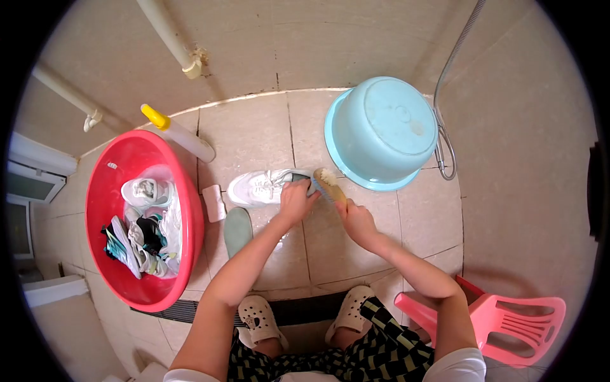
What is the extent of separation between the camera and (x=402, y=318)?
0.564 meters

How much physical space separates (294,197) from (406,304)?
537mm

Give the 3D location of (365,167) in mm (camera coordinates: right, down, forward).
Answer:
(177, -72, 565)

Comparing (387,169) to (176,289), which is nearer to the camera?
(176,289)

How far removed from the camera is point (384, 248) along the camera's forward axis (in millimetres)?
361

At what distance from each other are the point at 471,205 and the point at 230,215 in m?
0.855

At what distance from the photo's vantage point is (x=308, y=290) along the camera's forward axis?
1.828 feet

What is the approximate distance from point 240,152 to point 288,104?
0.722ft

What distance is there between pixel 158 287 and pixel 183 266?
0.312 meters

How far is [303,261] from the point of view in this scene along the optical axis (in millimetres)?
559

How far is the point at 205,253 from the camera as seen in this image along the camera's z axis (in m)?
0.551

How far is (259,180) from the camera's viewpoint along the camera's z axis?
0.508 metres

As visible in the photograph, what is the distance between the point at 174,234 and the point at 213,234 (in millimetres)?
141

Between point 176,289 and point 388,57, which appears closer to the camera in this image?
point 176,289

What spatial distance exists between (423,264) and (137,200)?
83.3 cm

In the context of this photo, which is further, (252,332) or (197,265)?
(197,265)

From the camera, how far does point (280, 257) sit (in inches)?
22.19

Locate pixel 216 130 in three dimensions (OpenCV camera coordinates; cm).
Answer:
(-29.8, -20.5, 58.6)

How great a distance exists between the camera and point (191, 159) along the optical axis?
1.845 feet

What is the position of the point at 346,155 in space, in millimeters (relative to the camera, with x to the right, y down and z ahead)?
(122, -109, 573)

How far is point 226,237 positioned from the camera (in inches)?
21.50
